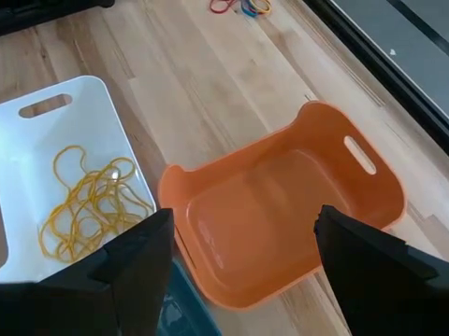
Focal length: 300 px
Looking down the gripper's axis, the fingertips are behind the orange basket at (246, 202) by 21.9 centimetres.
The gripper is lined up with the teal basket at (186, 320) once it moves 4.4 centimetres to the left and 18.8 centimetres down.
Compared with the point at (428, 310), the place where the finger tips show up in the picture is higher.
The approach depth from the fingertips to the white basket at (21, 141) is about 24.5 centimetres.
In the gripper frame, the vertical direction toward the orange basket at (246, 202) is down.
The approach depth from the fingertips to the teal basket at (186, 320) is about 12.9 centimetres.
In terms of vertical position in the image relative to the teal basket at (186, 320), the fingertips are further up.
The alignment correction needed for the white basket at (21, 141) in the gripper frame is 24.4 centimetres to the left and 3.9 centimetres down.
